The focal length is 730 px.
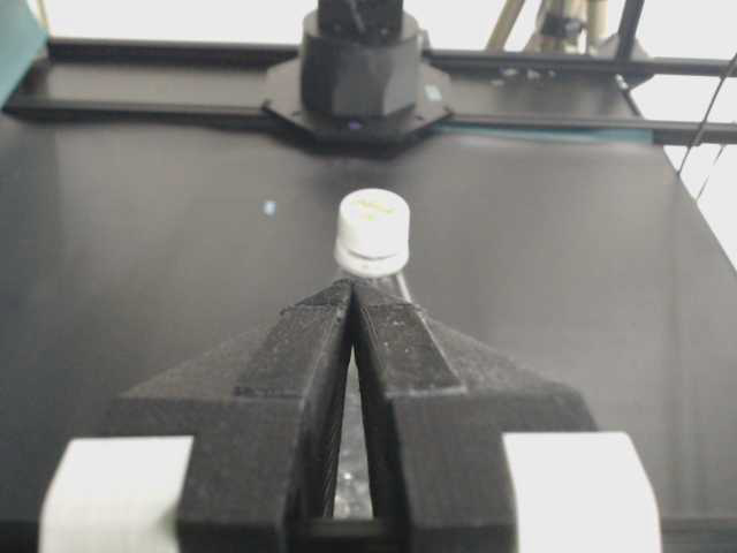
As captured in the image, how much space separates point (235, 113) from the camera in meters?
0.603

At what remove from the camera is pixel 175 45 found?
2.322 feet

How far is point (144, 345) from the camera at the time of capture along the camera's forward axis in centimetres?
38.8

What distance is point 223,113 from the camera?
604 millimetres
